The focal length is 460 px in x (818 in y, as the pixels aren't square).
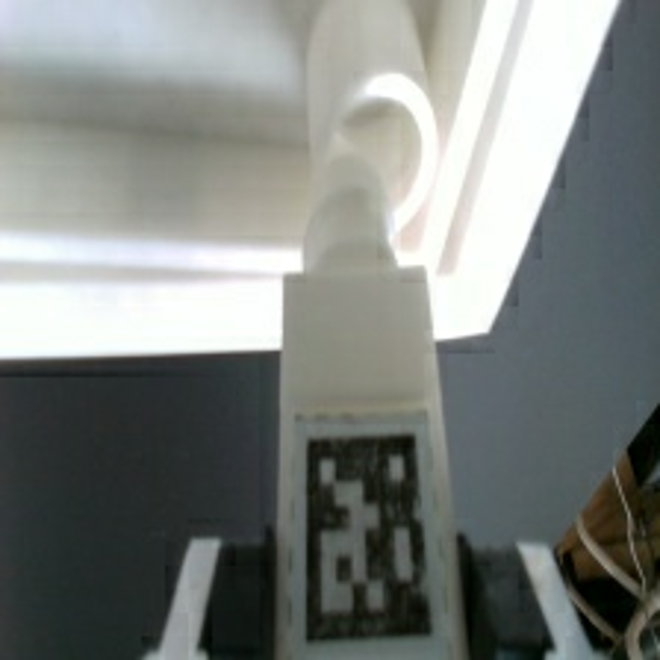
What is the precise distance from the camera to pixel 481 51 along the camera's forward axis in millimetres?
113

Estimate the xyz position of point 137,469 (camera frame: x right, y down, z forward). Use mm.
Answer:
(-99, 41, 233)

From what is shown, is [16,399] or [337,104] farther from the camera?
[16,399]

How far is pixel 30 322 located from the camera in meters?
0.135

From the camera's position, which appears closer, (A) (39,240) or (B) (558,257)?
(A) (39,240)

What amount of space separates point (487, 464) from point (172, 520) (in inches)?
7.16

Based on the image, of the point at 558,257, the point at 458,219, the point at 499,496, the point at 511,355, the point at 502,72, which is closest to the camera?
the point at 502,72

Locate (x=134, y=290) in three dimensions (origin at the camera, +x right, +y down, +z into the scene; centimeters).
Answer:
(-5.8, -0.6, 13.4)

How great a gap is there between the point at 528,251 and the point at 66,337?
0.551ft

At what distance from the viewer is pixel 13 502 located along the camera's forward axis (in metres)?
0.234

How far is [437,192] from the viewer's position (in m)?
0.133

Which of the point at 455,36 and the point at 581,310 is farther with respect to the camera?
the point at 581,310

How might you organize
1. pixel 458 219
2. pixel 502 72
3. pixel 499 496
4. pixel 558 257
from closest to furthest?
pixel 502 72 → pixel 458 219 → pixel 558 257 → pixel 499 496

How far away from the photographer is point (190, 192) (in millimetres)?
137

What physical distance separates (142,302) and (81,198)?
0.074 ft

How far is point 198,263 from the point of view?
133 mm

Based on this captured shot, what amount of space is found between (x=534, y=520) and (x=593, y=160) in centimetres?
19.2

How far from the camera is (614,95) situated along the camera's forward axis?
0.518 ft

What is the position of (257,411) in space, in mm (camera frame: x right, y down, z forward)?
(-37, 23, 221)

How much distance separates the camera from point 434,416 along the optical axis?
7.9 centimetres

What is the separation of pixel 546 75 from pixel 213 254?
0.300 feet

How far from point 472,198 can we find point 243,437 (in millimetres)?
139

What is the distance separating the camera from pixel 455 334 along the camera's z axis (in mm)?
161
